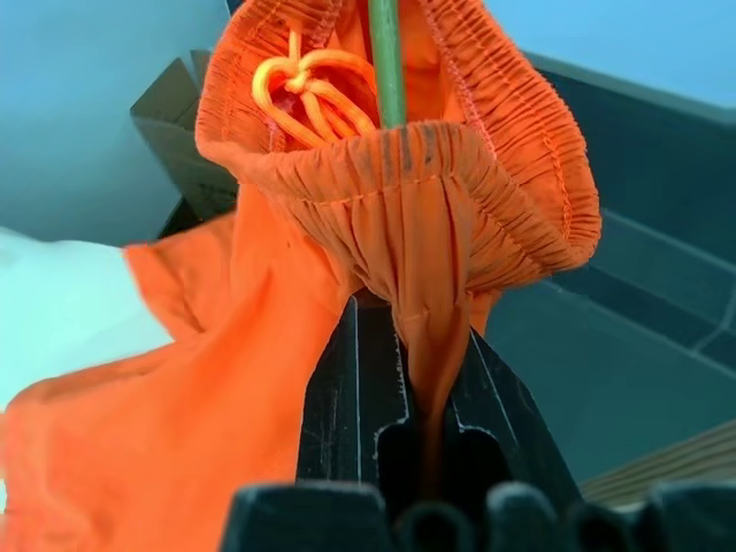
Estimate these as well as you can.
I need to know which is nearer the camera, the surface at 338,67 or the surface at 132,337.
the surface at 338,67
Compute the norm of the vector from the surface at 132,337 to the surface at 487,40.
approx. 0.308 metres
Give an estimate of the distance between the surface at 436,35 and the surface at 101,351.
approx. 0.312 metres
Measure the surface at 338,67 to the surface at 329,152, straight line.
approx. 0.064 metres
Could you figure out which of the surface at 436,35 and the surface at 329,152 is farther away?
the surface at 436,35
